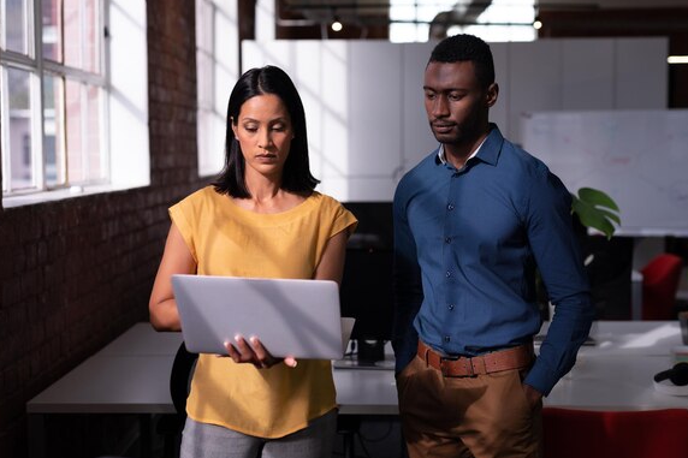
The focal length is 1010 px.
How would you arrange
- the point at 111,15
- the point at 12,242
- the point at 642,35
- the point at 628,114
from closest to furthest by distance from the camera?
the point at 12,242 → the point at 111,15 → the point at 628,114 → the point at 642,35

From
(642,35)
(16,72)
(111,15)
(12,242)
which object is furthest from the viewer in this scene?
(642,35)

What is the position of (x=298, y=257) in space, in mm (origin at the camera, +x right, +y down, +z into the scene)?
(-91, 58, 2030)

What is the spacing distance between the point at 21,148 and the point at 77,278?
2485 millimetres

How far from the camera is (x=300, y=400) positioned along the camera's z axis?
2029mm

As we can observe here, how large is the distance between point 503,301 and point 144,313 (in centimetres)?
315

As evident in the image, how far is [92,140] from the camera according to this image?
480 cm

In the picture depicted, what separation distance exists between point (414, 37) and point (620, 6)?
299cm

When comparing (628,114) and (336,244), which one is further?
(628,114)

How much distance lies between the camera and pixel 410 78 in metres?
9.25

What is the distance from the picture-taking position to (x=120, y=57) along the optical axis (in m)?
4.96

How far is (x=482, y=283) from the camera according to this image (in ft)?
7.04

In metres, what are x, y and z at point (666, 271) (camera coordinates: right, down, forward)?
(1.87, 0.24, 5.84)

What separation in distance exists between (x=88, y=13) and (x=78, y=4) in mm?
160

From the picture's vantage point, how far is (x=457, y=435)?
2.18m

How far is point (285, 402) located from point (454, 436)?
1.35ft

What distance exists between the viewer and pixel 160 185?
5.39m

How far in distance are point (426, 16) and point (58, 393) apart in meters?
11.9

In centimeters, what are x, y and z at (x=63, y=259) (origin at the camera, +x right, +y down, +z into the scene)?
(-100, 11, 360)

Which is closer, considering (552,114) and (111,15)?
(111,15)

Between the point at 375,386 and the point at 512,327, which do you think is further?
the point at 375,386

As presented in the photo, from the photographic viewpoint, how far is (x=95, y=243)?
4039mm

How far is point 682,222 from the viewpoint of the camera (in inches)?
339
